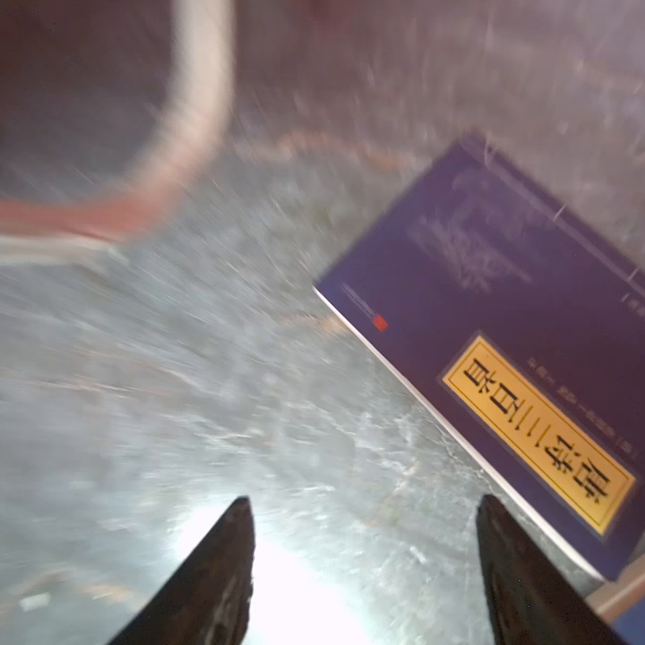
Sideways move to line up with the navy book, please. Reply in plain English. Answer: From here, 0.082 metres to the right.
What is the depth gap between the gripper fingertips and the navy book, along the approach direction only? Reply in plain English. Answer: Still 0.101 metres.
